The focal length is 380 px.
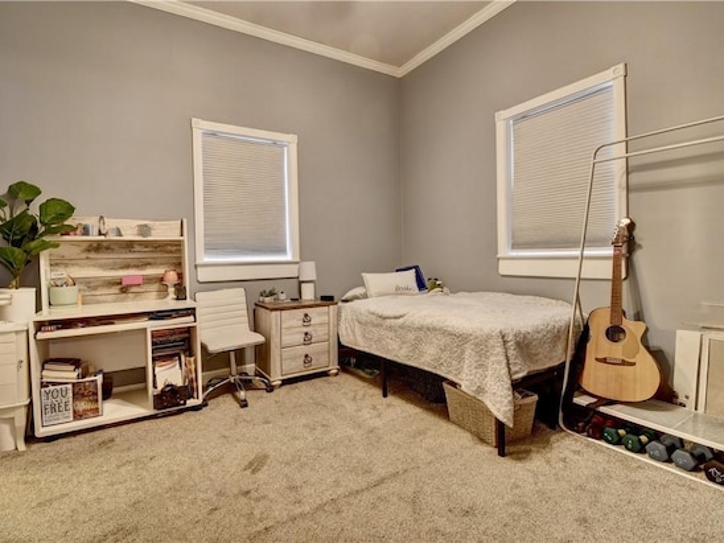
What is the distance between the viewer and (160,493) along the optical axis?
171cm

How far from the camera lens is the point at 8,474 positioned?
6.04 ft

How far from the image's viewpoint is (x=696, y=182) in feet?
7.53

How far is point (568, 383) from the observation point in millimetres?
2437

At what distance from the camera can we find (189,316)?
8.67ft

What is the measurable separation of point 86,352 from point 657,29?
14.4 ft

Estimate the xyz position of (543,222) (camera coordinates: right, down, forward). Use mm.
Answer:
(1468, -396, 3139)

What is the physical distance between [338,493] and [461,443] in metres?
0.82

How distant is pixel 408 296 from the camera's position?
349cm

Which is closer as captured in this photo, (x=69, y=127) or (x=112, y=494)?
(x=112, y=494)

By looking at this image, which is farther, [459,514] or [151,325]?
[151,325]

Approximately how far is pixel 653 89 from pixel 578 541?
8.48 ft

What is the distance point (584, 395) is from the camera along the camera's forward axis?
2431 mm

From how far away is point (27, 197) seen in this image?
94.8 inches

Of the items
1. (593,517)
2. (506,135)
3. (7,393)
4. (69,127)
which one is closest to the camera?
(593,517)

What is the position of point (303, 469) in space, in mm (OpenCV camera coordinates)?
(-300, 1004, 1917)

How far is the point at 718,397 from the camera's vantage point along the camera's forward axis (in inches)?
82.5

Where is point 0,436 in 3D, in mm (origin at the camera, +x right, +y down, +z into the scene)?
(-2029, 927, 2063)

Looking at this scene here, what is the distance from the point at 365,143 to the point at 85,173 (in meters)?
2.66

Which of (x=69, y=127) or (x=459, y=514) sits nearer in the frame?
(x=459, y=514)

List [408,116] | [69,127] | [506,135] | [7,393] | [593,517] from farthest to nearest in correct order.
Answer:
[408,116]
[506,135]
[69,127]
[7,393]
[593,517]

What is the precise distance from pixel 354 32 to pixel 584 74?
6.88 ft

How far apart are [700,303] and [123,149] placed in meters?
4.06
